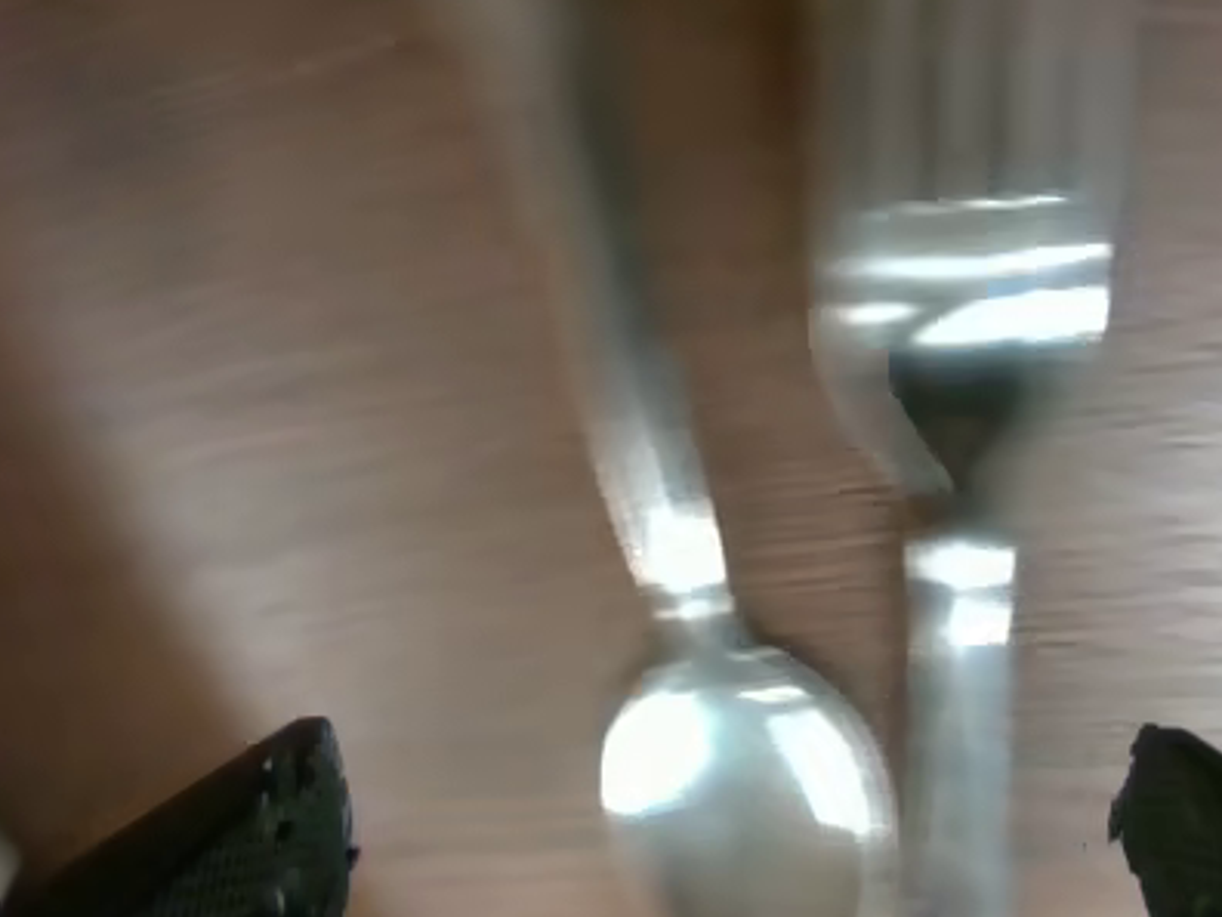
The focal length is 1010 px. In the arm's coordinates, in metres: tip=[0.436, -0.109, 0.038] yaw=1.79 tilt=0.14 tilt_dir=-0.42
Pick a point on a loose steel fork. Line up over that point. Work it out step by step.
Loose steel fork: pixel (973, 477)
Going straight down, the gripper lands at: (761, 488)
Offset right in the picture: about 0.028 m
Offset up in the picture: about 0.004 m
Picture right, in the arm's axes = (cos(yaw), sin(yaw)) = (cos(1.79), sin(1.79)) = (-0.217, 0.976)
Picture up, in the arm's axes = (-sin(yaw), cos(yaw)) = (-0.976, -0.217)
Move = offset right * picture right + offset up * picture up = 0.028 * (-0.217, 0.976) + 0.004 * (-0.976, -0.217) = (-0.010, 0.026) m
New position = tip + move = (0.436, -0.109) + (-0.010, 0.026) = (0.426, -0.083) m
Distance to move = sqrt((-0.010)^2 + 0.026^2) = 0.028 m
Lined up already (within 0.02 m)? 0.028 >= 0.02, so no
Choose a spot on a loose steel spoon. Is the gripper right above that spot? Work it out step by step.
Loose steel spoon: pixel (714, 754)
Going straight down, the gripper lands at: (761, 488)
Offset right in the picture: about -0.007 m
Offset up in the picture: about -0.053 m
Picture right, in the arm's axes = (cos(yaw), sin(yaw)) = (cos(1.79), sin(1.79)) = (-0.217, 0.976)
Picture up, in the arm's axes = (-sin(yaw), cos(yaw)) = (-0.976, -0.217)
Move = offset right * picture right + offset up * picture up = -0.007 * (-0.217, 0.976) + (-0.053) * (-0.976, -0.217) = (0.053, 0.005) m
New position = tip + move = (0.436, -0.109) + (0.053, 0.005) = (0.489, -0.104) m
Distance to move = sqrt(0.053^2 + 0.005^2) = 0.053 m
Lined up (within 0.02 m)? 0.053 >= 0.02, so no
